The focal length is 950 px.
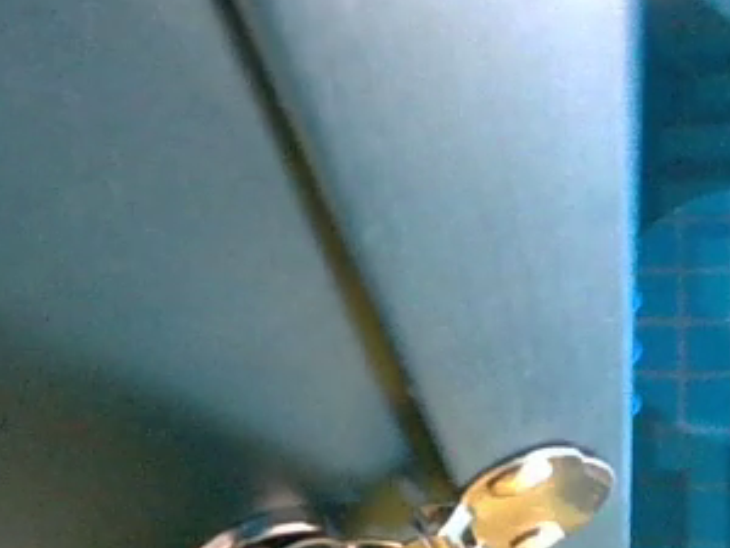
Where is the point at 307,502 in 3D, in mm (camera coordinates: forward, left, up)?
(75, 5, -18)

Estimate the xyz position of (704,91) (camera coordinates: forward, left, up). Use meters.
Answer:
(0.725, -0.251, 0.134)

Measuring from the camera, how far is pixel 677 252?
2.275ft

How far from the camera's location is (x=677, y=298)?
26.90 inches

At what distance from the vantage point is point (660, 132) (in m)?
0.724

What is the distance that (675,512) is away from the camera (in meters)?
0.638

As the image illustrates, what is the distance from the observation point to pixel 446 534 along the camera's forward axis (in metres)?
0.081

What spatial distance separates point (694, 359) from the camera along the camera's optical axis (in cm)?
66.7

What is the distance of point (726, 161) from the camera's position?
705 mm

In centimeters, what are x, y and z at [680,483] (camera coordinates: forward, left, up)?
(64.3, -21.4, -14.3)

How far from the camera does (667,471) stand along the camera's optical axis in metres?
0.648

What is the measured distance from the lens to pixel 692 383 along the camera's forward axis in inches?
26.07
